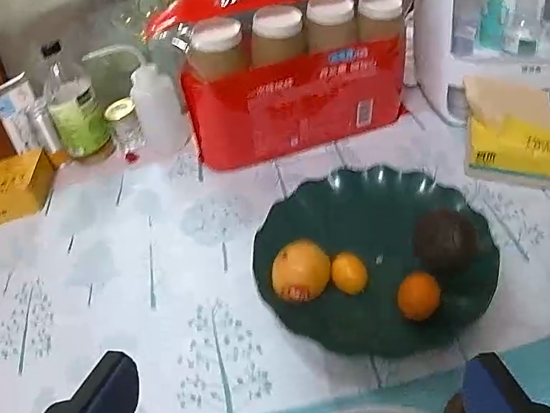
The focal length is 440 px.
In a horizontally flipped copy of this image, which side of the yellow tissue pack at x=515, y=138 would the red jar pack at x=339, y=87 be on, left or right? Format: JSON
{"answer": "right"}

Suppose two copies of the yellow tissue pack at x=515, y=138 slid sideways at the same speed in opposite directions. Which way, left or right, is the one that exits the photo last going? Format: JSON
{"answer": "left"}

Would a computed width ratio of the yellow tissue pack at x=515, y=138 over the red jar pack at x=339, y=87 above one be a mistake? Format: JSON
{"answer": "yes"}

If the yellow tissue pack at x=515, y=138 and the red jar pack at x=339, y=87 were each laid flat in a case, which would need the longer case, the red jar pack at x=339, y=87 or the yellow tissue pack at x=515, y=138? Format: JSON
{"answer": "the red jar pack"}

